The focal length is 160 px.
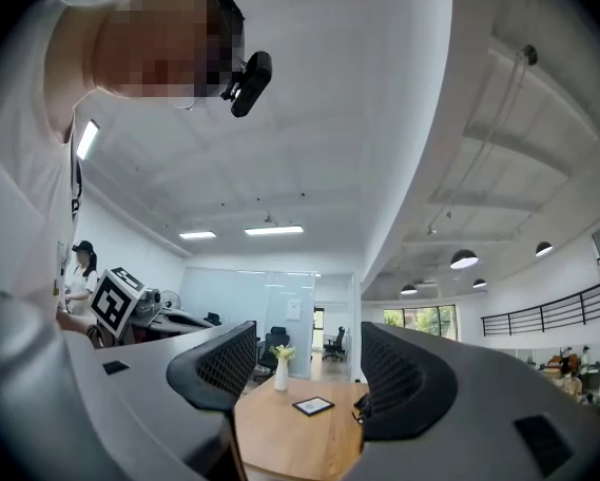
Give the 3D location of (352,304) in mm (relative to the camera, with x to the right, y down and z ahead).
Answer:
(1154, 1418, 3273)

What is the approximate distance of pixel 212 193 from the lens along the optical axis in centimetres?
351.3

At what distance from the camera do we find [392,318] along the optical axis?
5.38m

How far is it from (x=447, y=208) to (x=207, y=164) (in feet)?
16.98

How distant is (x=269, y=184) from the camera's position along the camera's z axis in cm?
312.5

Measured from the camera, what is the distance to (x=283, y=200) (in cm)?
349.2

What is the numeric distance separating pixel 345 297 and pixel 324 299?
0.80m

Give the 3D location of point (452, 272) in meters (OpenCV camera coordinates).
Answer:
(5.408, 1.144, 4.210)

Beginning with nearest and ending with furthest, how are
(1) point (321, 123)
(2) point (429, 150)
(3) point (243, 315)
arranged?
(2) point (429, 150), (1) point (321, 123), (3) point (243, 315)

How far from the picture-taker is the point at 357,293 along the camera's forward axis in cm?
328.0

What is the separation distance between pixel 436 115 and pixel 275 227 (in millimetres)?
2744

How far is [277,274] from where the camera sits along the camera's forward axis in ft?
12.85

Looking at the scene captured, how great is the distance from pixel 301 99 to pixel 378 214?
186.5cm

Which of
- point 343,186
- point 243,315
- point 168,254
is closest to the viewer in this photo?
point 343,186

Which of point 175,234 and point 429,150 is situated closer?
point 429,150

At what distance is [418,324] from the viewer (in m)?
4.98

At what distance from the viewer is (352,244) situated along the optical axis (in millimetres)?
3829

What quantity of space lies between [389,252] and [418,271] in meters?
4.86

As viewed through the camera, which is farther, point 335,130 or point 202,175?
point 202,175

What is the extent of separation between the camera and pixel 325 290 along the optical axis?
593.9cm

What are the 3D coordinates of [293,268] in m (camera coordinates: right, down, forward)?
(-0.160, 0.689, 3.899)

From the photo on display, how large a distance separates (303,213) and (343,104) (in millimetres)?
2385

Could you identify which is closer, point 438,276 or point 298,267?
point 298,267
